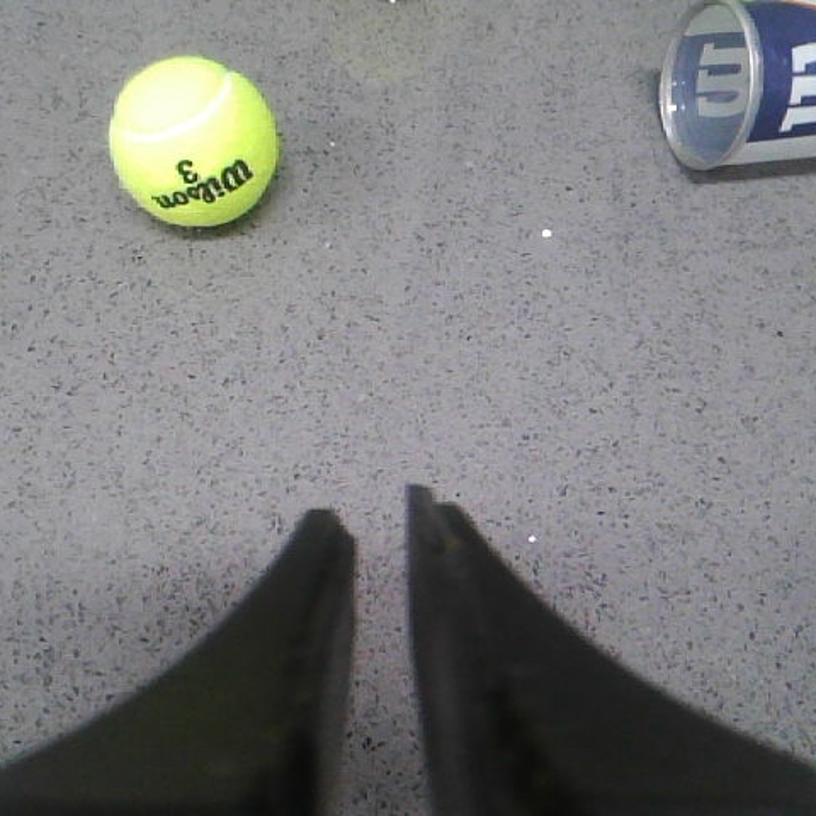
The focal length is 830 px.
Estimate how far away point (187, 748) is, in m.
0.061
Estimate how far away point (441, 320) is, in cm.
35.6
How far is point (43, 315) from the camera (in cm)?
34.3
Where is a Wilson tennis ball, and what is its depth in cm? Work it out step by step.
Location: (194, 143)
Opposite edges: (193, 56), (193, 225)
Size in pixels = 225 − 56 = 169 px
True size ≈ 6.5 cm
Distance from the camera = focal length × true size / size in pixels = 830 × 6.5 / 169 = 31.9 cm
